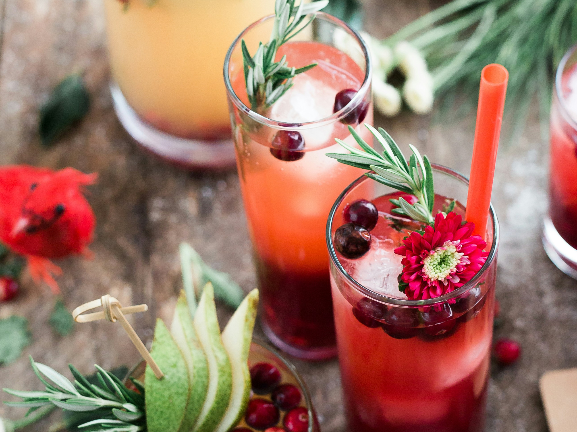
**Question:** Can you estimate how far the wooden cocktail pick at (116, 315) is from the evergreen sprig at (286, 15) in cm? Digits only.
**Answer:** 15.1

